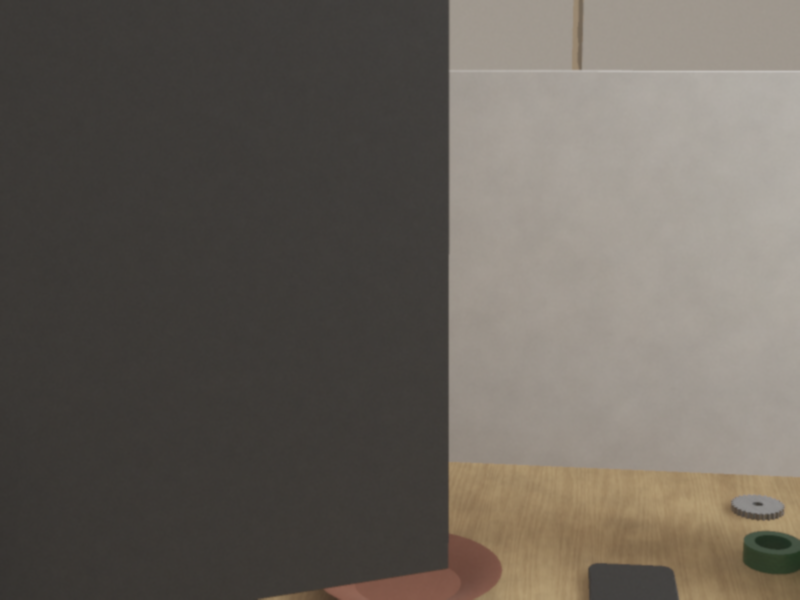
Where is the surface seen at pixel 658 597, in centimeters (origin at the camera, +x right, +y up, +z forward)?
(21.2, -24.4, 107.6)

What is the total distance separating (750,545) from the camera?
1148 millimetres

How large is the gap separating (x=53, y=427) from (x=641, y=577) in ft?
1.933

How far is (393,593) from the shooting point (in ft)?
3.594

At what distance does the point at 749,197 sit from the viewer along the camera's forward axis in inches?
62.16

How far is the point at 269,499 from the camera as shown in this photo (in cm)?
75.6

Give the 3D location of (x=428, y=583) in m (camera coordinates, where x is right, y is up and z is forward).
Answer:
(0.024, -0.241, 1.113)

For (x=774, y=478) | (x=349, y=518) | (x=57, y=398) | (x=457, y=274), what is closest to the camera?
(x=57, y=398)

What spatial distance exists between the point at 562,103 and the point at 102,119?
98.3cm

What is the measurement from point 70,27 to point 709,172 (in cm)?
106.3

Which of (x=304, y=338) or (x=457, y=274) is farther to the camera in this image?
(x=457, y=274)

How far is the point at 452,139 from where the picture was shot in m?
1.613

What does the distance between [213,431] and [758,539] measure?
0.622 m

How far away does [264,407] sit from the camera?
29.22 inches

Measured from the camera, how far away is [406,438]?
0.777 metres

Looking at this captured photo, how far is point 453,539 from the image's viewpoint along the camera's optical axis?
1171 millimetres

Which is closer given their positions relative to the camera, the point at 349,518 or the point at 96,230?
the point at 96,230

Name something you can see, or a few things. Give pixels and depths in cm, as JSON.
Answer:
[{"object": "gear", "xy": [757, 507], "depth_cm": 126.2}]
